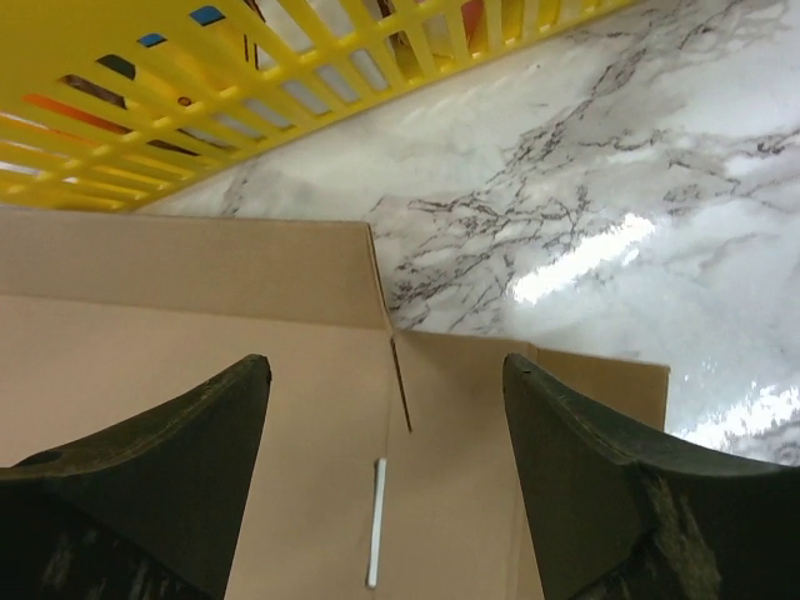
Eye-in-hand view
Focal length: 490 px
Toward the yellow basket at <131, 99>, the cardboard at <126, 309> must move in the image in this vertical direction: up.
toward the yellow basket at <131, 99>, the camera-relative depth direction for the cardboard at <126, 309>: closer
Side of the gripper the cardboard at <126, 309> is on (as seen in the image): left
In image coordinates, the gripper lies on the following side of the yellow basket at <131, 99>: right.
